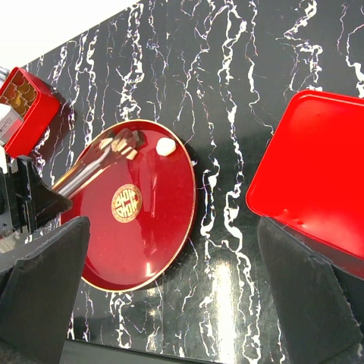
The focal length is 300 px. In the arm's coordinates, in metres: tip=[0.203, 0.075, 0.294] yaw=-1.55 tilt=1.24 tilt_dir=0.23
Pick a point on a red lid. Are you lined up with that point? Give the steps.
Red lid: pixel (340, 174)
Going straight down, the gripper lands at: (289, 256)
Error right in the image ≈ 0.073 m
Error up in the image ≈ 0.097 m
Image right, in the arm's axes = (cos(yaw), sin(yaw)) = (cos(-1.55), sin(-1.55)) = (0.021, -1.000)
Image up, in the arm's axes = (-sin(yaw), cos(yaw)) = (1.000, 0.021)
Move = error right · image right + error up · image up = 0.073 · (0.021, -1.000) + 0.097 · (1.000, 0.021) = (0.099, -0.071) m
Goal = tip + move = (0.203, 0.075) + (0.099, -0.071) = (0.302, 0.004) m
Distance to move = √(0.099² + (-0.071)²) = 0.122 m
Lined up (within 0.02 m)? 0.122 ≥ 0.02, so no
